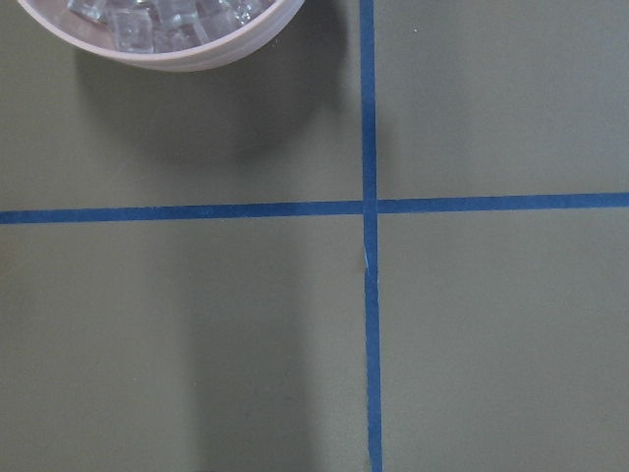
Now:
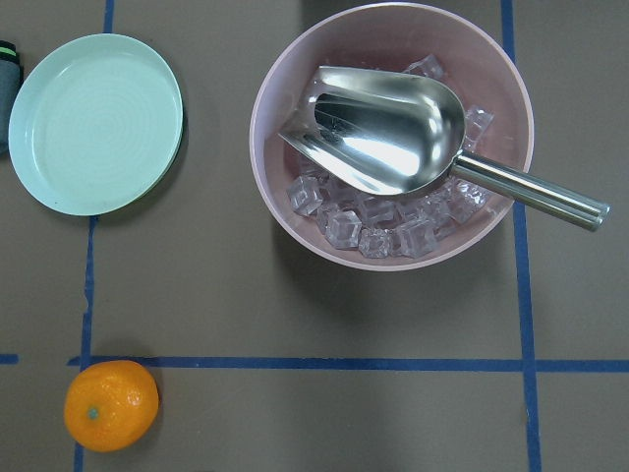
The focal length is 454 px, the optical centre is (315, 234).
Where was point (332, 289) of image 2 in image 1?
[148, 126]
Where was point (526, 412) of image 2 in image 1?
[365, 258]
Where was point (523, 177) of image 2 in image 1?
out of view
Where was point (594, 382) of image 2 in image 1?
[440, 222]
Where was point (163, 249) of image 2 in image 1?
out of view
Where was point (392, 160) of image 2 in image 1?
out of view
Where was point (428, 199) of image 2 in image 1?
out of view
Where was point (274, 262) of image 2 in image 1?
[78, 95]
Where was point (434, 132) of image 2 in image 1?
out of view
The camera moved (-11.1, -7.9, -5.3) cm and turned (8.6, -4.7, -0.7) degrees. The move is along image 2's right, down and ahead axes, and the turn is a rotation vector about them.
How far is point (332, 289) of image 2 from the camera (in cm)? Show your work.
Same point in image 1: (148, 126)
Lens distortion: small
Corrected for the turn = (148, 126) rotated by (-8.6, 4.7, 0.7) degrees = (193, 196)
Disparity in x = 193 − 332 = -139 px
Pixels from centre = 193 − 315 = -122 px
Depth = (focal length × move right − pixels from centre × move ahead) ÷ disparity = (454 × (-11.1) − (-122) × (-5.3)) ÷ (-139) = (-5039.4 − 646.6) ÷ (-139) = -5686 ÷ (-139) = 40.9 cm
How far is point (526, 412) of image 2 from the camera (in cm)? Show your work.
Same point in image 1: (365, 258)
Lens distortion: small
Corrected for the turn = (365, 258) rotated by (-8.6, 4.7, 0.7) degrees = (404, 329)
Disparity in x = 404 − 526 = -122 px
Pixels from centre = 404 − 315 = 89 px
Depth = (focal length × move right − pixels from centre × move ahead) ÷ disparity = (454 × (-11.1) − 89 × (-5.3)) ÷ (-122) = (-5039.4 − (-471.7)) ÷ (-122) = -4567.7 ÷ (-122) = 37.4 cm
